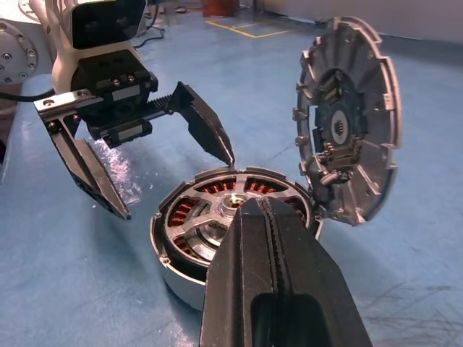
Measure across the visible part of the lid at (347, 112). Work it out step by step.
Real size: about 8.6 cm
Edges: (347, 17), (347, 223)
Size in the image = 223 - 17 = 206 px
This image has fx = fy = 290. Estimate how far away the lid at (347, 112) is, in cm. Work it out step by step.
Distance = focal length * real size / size in the image = 290 * 8.6 / 206 = 12.1 cm
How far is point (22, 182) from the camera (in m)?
0.250
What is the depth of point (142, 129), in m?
0.208
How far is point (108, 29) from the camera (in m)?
0.169
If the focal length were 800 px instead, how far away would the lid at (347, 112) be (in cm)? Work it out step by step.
Distance = focal length * real size / size in the image = 800 * 8.6 / 206 = 33.4 cm
